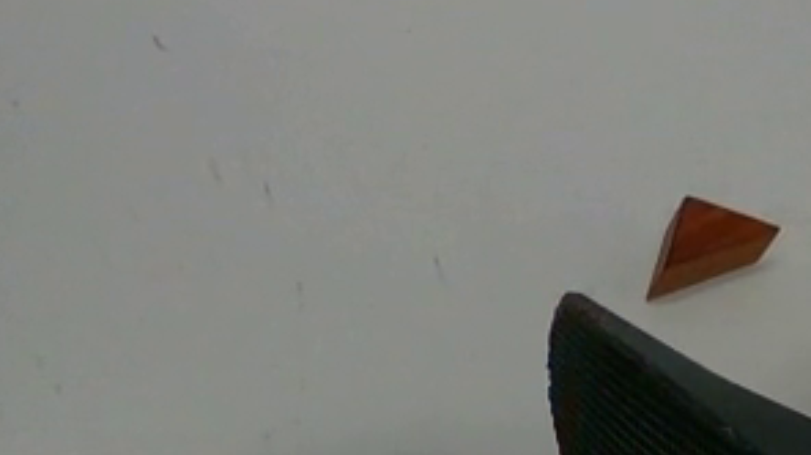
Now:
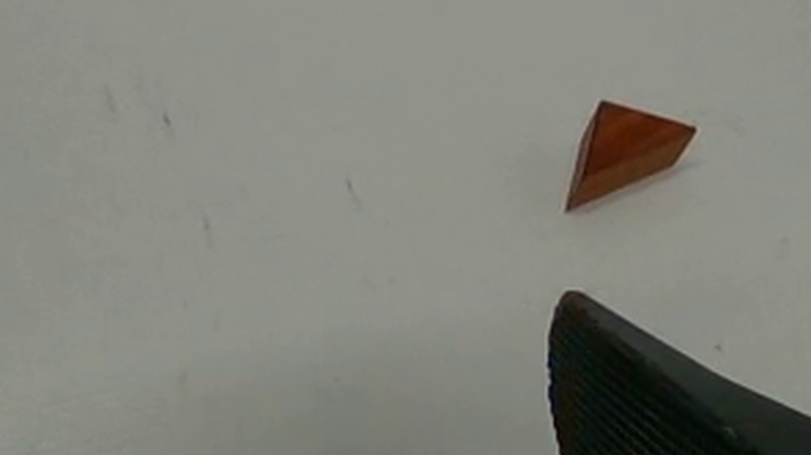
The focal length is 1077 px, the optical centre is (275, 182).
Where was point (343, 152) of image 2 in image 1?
[433, 230]
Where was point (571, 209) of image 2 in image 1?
[652, 298]
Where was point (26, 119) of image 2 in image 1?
[136, 181]
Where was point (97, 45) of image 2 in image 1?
[206, 116]
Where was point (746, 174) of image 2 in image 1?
out of view
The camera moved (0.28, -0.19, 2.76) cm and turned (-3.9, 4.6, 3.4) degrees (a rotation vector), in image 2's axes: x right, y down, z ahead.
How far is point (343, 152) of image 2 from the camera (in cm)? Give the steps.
In image 1: (433, 230)
Lens distortion: small
With the camera's turn undone = (433, 230) rotated by (3.9, -4.6, -3.4) degrees = (346, 150)
Shift in x = 346 − 343 = 3 px, too small to triangulate
Depth by eye ≈ 47.2 cm
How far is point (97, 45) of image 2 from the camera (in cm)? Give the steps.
In image 1: (206, 116)
Lens distortion: small
With the camera's turn undone = (206, 116) rotated by (3.9, -4.6, -3.4) degrees = (112, 48)
Shift in x = 112 − 97 = 15 px
Pixels from centre = 112 − 275 = -163 px
Depth = (focal length × move right − pixels from centre × move ahead) ÷ shift = (1077 × 0.28 − (-163) × 2.76) ÷ 15 = (301.56 − (-449.88)) ÷ 15 = 751.44 ÷ 15 = 50.1 cm
